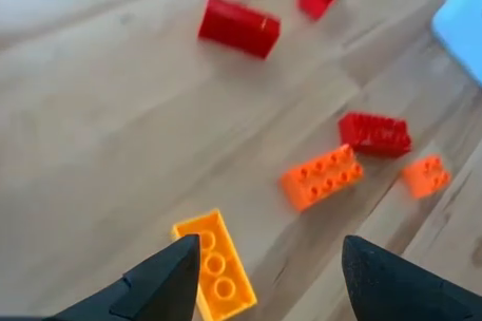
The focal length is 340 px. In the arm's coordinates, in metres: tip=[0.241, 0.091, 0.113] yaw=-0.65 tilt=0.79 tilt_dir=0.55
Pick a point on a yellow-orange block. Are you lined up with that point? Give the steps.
Yellow-orange block: at (213, 265)
Going straight down, the gripper lands at: (194, 290)
Offset right in the picture: about 0.008 m
Offset up in the picture: about 0.015 m
Picture right, in the arm's axes = (cos(yaw), sin(yaw)) = (cos(-0.65), sin(-0.65)) = (0.796, -0.605)
Picture up, in the arm's axes = (-sin(yaw), cos(yaw)) = (0.605, 0.796)
Move = offset right * picture right + offset up * picture up = 0.008 * (0.796, -0.605) + 0.015 * (0.605, 0.796) = (0.015, 0.007) m
New position = tip + move = (0.241, 0.091) + (0.015, 0.007) = (0.256, 0.098) m
Length of the move = sqrt(0.015^2 + 0.007^2) = 0.017 m
Lined up (within 0.02 m)? 0.017 < 0.02, so yes
